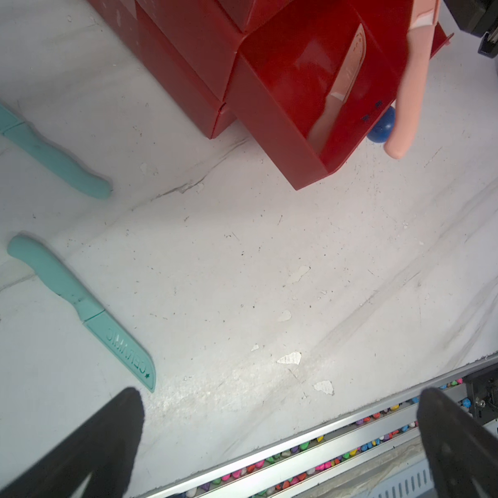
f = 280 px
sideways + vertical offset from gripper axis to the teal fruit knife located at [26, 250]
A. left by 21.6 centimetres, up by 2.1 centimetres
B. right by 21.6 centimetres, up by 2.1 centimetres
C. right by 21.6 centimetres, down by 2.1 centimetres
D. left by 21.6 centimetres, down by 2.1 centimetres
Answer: D.
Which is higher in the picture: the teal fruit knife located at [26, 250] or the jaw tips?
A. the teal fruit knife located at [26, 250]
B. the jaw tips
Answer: A.
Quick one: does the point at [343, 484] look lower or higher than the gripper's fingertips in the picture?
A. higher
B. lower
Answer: B.
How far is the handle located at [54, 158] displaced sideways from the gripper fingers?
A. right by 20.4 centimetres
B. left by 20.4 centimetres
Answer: B.
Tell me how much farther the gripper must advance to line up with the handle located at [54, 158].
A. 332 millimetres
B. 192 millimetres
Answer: B.
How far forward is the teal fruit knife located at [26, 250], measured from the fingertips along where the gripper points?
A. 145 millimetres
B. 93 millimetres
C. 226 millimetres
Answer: A.
